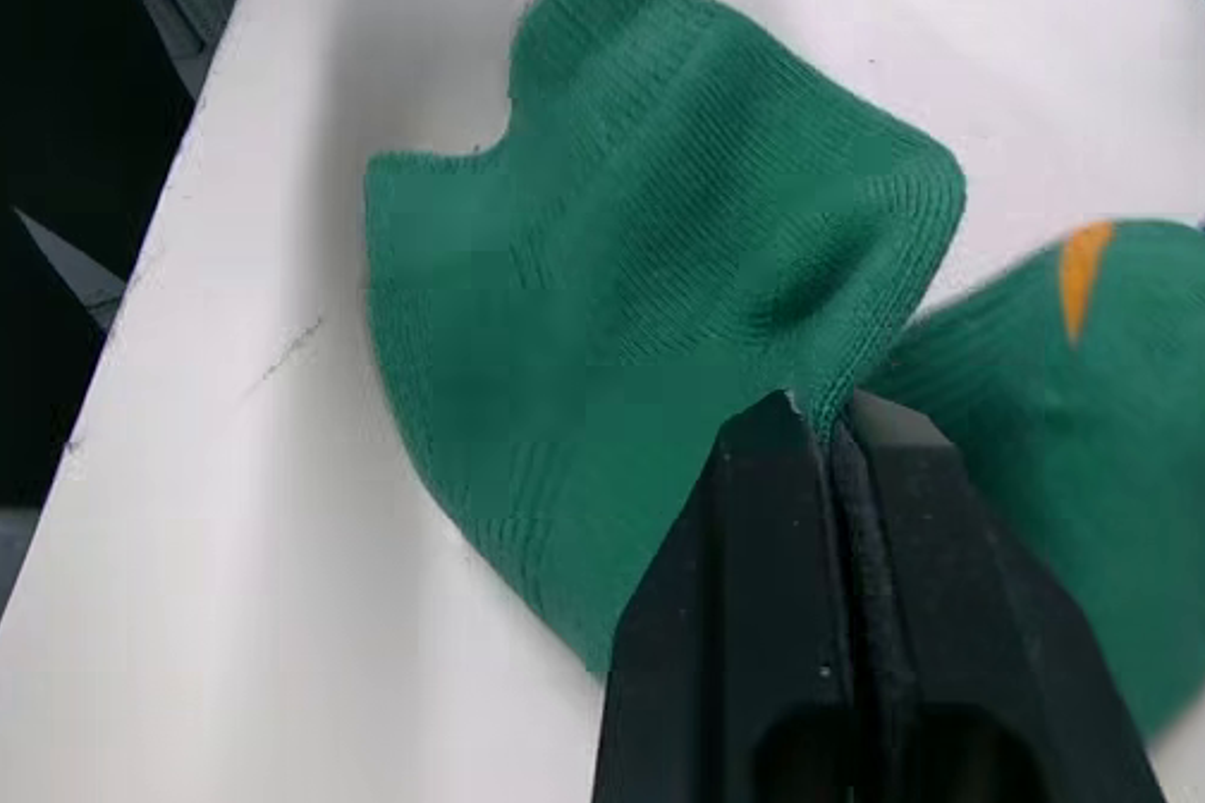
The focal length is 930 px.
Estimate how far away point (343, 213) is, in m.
0.20
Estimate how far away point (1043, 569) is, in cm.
6.8
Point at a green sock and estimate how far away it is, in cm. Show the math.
Pixel: (694, 233)
Endpoints: (427, 482), (807, 65)
Size in the image = √((807 - 427)² + (482 - 65)²) = 564 px
Real size ≈ 8.4 cm
Depth = focal length · real size / size in the image = 930 · 8.4 / 564 = 13.9 cm
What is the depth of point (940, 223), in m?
0.10
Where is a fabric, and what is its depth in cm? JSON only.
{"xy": [1129, 388], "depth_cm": 12.2}
